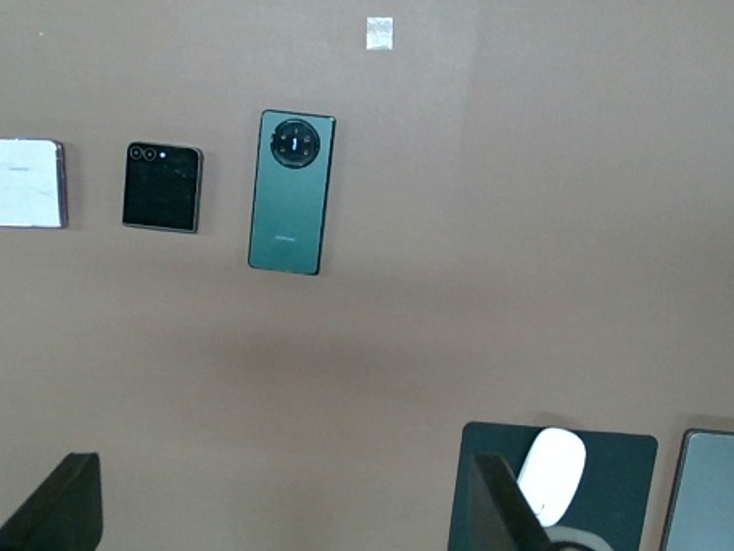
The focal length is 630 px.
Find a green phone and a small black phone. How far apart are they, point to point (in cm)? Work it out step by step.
Green phone: pixel (296, 140), depth ~ 59.6 cm
Small black phone: pixel (164, 173), depth ~ 60.7 cm
Difference across the image ~ 13.2 cm
Depth difference = 60.7 - 59.6 = 1.1 cm
Distance = sqrt(difference across the image**2 + depth difference**2) = sqrt(13.2**2 + 1.1**2) = 13.2 cm
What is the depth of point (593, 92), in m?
0.593
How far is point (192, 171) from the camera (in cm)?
60.5
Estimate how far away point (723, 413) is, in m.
0.648
